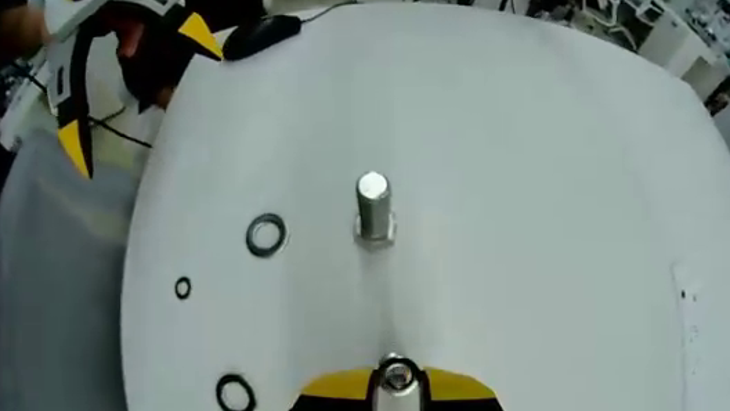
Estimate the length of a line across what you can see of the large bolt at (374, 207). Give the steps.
True size ≈ 1.8 cm
Edge pixels: (359, 208), (392, 207)
Apparent size = √((392 − 359)² + (208 − 207)²) = 33 px
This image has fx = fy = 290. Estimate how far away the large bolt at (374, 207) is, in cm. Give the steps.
Distance from the camera = focal length × true size / apparent size = 290 × 1.8 / 33 = 15.8 cm
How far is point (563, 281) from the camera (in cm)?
20.1
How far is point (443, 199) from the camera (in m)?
0.221
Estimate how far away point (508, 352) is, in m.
0.184
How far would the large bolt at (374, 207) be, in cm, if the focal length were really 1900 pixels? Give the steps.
Distance from the camera = focal length × true size / apparent size = 1900 × 1.8 / 33 = 103.6 cm
